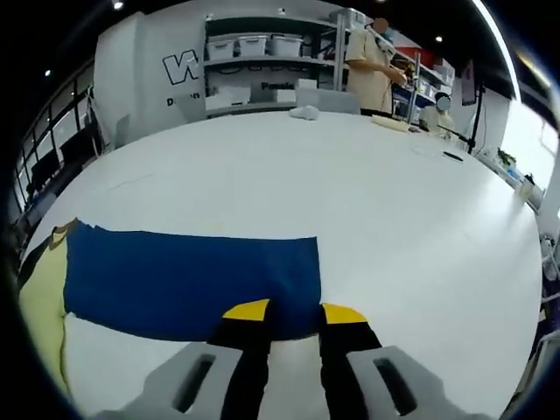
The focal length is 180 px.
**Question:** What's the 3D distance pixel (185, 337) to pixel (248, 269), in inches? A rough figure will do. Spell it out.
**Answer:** three inches

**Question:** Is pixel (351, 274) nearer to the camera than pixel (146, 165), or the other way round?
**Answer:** pixel (351, 274)

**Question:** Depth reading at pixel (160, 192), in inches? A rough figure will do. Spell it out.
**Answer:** nine inches

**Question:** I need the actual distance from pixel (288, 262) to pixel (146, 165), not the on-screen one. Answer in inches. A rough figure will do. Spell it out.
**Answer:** seventeen inches

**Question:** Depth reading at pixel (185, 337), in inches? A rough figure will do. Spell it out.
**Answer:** four inches

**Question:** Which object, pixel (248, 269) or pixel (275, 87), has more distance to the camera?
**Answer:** pixel (275, 87)

